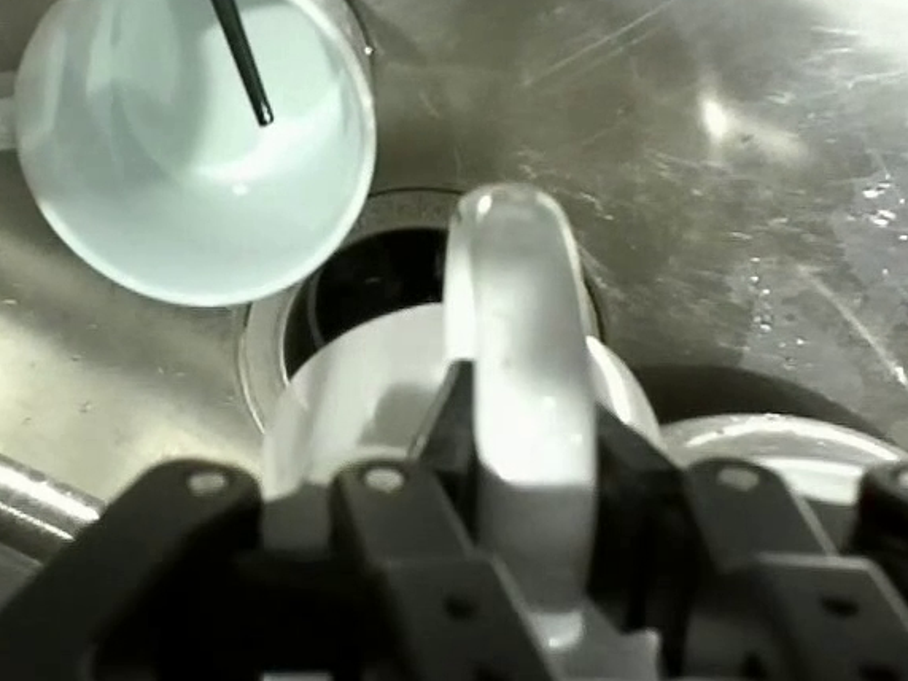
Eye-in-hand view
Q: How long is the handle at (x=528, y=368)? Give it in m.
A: 0.06 m.
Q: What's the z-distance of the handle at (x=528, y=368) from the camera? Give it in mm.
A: 146 mm.
